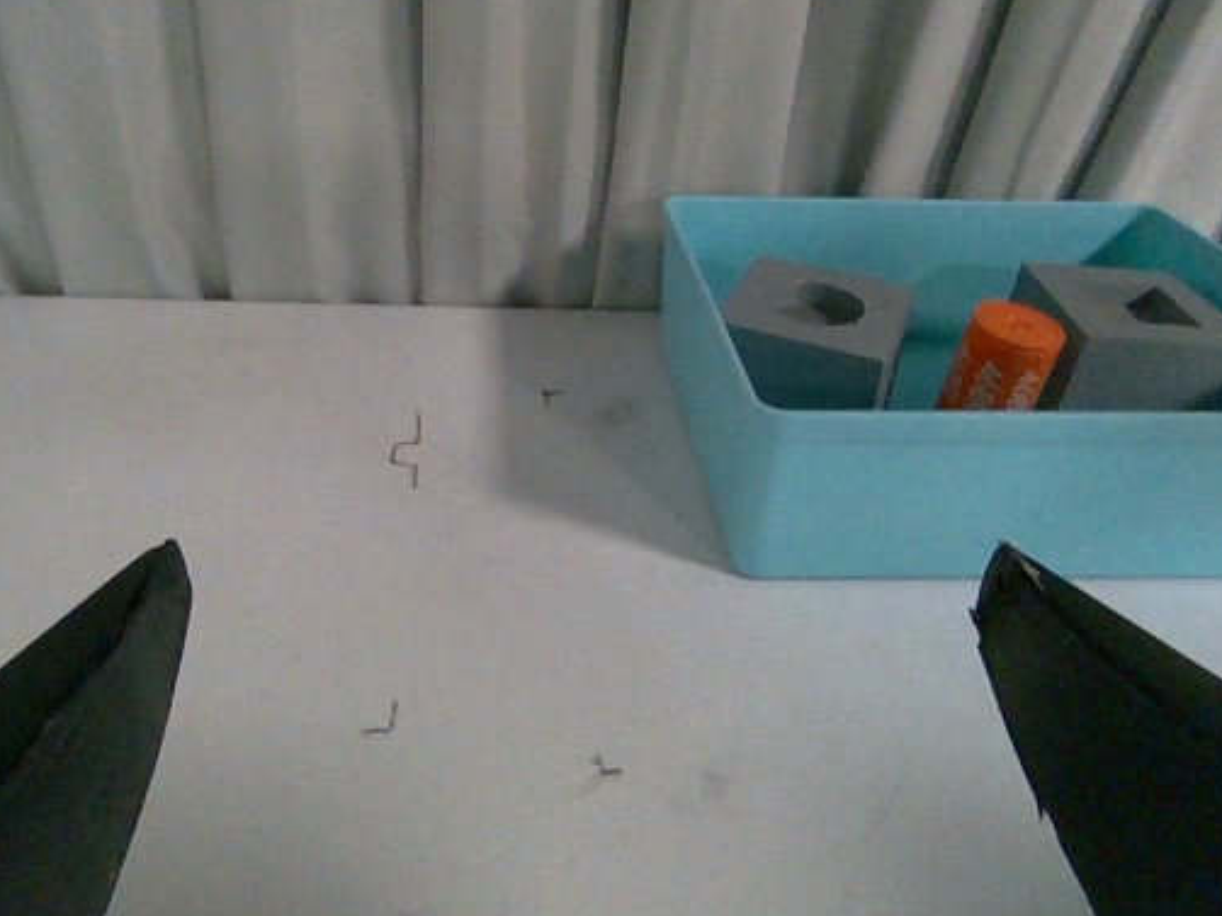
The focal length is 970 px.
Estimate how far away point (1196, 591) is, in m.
0.46
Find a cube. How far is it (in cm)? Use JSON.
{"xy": [819, 331], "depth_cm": 49.2}
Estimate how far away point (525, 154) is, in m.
0.62
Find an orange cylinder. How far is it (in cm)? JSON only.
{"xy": [1014, 343], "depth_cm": 46.9}
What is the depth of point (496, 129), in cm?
59.6
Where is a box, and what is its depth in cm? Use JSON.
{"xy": [834, 513], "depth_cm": 43.1}
